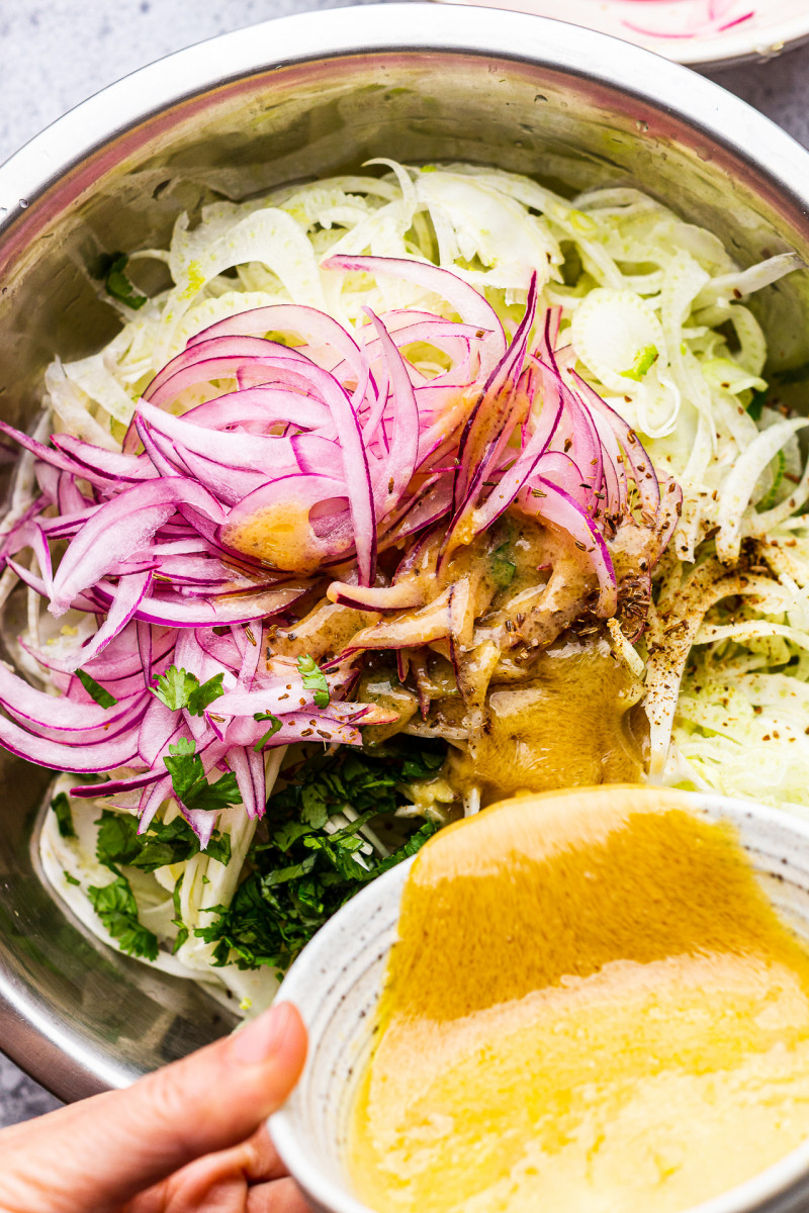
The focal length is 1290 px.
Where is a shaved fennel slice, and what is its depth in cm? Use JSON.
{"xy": [618, 339], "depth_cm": 36.3}
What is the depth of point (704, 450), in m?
0.364
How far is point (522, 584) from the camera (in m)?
0.341
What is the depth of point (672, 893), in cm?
32.0
